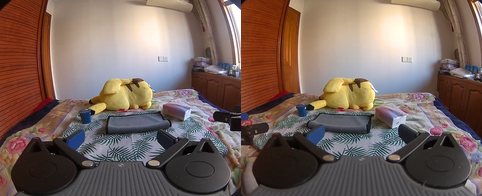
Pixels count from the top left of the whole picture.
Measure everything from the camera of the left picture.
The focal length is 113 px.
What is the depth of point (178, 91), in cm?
107.9
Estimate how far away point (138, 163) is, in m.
0.06
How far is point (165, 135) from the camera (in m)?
0.11
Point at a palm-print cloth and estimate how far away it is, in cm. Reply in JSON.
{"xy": [120, 148], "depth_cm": 37.7}
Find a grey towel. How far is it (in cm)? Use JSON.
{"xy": [136, 124], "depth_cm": 52.8}
